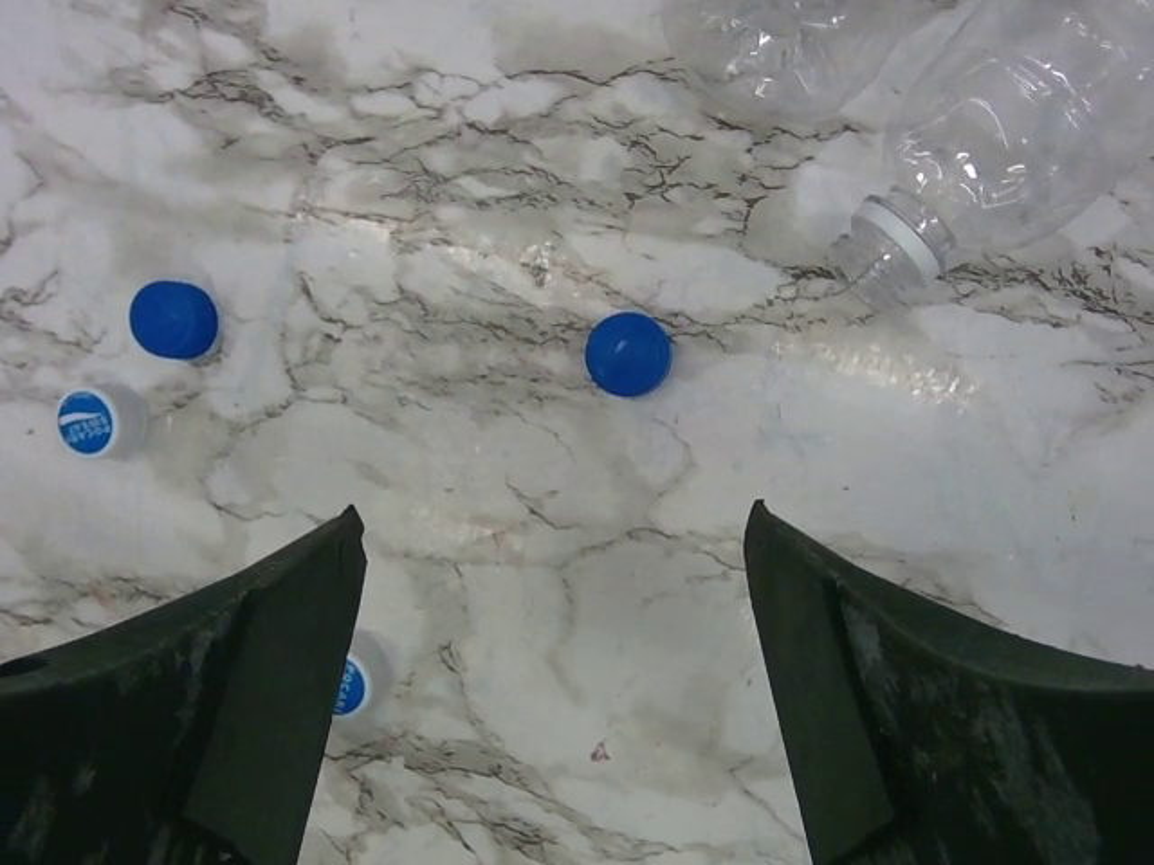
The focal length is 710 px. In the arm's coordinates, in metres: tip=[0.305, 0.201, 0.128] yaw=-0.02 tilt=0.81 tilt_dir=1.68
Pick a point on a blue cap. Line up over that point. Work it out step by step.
Blue cap: at (626, 350)
Where the gripper would land: (607, 468)
Offset right in the picture: about 0.009 m
Offset up in the picture: about 0.042 m
Picture right, in the arm's axes = (cos(yaw), sin(yaw)) = (cos(-0.02), sin(-0.02)) = (1.000, -0.020)
Picture up, in the arm's axes = (-sin(yaw), cos(yaw)) = (0.020, 1.000)
Move = offset right * picture right + offset up * picture up = 0.009 * (1.000, -0.020) + 0.042 * (0.020, 1.000) = (0.010, 0.042) m
Goal = tip + move = (0.305, 0.201) + (0.010, 0.042) = (0.315, 0.243) m
Length of the move = sqrt(0.010^2 + 0.042^2) = 0.043 m
Lined up already (within 0.02 m)? 0.043 >= 0.02, so no
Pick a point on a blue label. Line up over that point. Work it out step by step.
Blue label: at (85, 422)
Where the gripper would land: (607, 468)
Offset right in the picture: about -0.202 m
Offset up in the picture: about 0.019 m
Picture right, in the arm's axes = (cos(yaw), sin(yaw)) = (cos(-0.02), sin(-0.02)) = (1.000, -0.020)
Picture up, in the arm's axes = (-sin(yaw), cos(yaw)) = (0.020, 1.000)
Move = offset right * picture right + offset up * picture up = -0.202 * (1.000, -0.020) + 0.019 * (0.020, 1.000) = (-0.202, 0.023) m
Goal = tip + move = (0.305, 0.201) + (-0.202, 0.023) = (0.103, 0.224) m
Length of the move = sqrt((-0.202)^2 + 0.023^2) = 0.203 m
Lined up already (within 0.02 m)? 0.203 >= 0.02, so no
